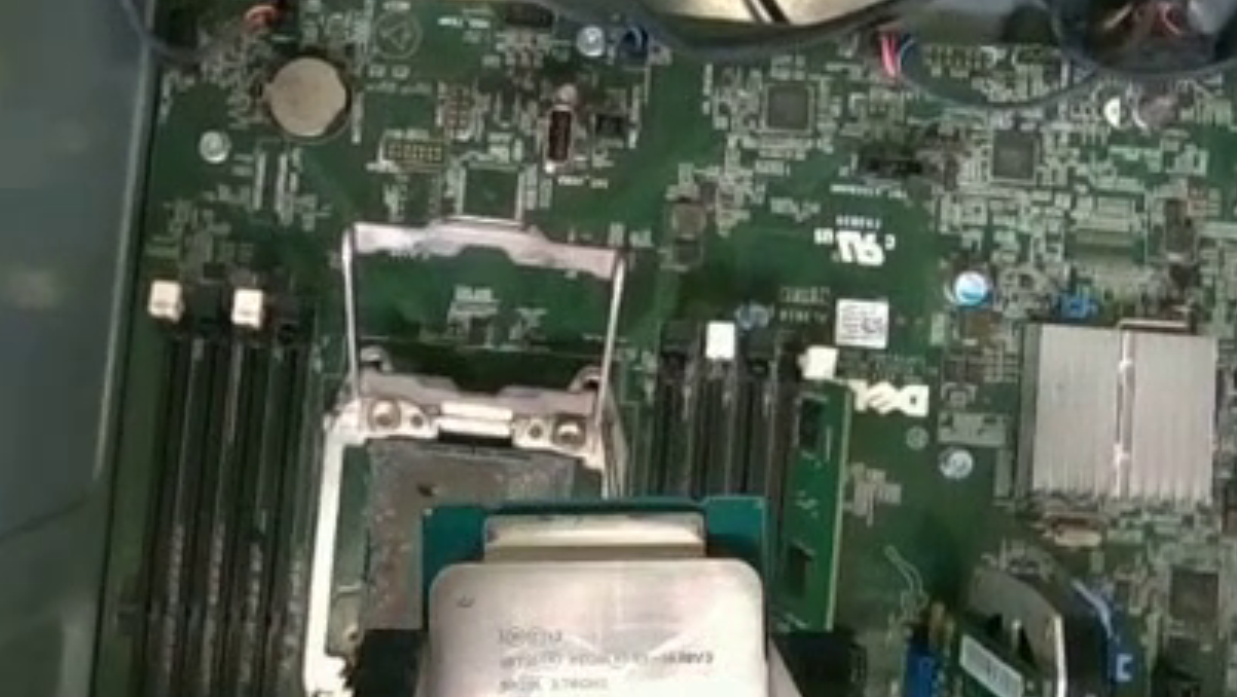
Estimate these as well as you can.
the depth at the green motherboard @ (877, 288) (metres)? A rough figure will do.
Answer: 0.31 m
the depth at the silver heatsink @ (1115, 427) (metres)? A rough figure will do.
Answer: 0.29 m
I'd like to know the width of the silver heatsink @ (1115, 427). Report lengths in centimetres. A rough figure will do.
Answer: 5 cm
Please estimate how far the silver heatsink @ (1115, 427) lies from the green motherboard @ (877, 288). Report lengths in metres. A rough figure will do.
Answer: 0.06 m
